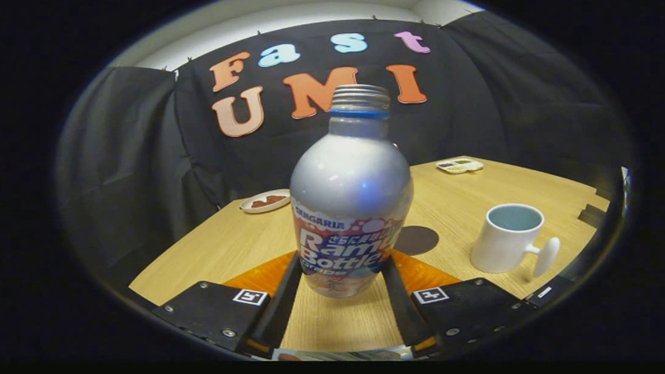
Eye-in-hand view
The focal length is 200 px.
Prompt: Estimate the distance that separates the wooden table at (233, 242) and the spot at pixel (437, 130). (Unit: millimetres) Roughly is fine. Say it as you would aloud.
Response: Eight hundred nine millimetres

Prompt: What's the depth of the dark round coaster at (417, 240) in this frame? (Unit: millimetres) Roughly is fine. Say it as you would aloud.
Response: Two hundred fifty-eight millimetres

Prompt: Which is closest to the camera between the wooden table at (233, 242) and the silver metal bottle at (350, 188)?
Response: The silver metal bottle

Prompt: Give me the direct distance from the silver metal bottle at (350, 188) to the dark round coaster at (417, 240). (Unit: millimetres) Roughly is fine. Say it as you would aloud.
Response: Two hundred thirty-five millimetres

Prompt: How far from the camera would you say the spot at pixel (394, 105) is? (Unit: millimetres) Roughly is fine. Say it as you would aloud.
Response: Six hundred sixty-four millimetres

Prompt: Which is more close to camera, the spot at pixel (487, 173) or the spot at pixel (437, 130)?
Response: The spot at pixel (487, 173)

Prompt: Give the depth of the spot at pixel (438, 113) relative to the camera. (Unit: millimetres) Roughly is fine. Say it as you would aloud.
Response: Six hundred fifty-nine millimetres

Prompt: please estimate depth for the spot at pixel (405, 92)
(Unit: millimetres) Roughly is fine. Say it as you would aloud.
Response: Six hundred forty-one millimetres

